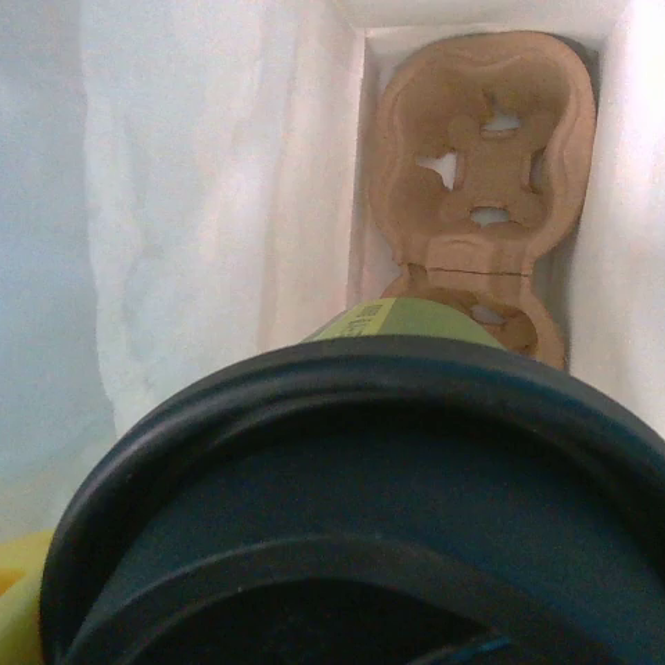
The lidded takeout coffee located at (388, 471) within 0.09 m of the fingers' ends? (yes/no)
Yes
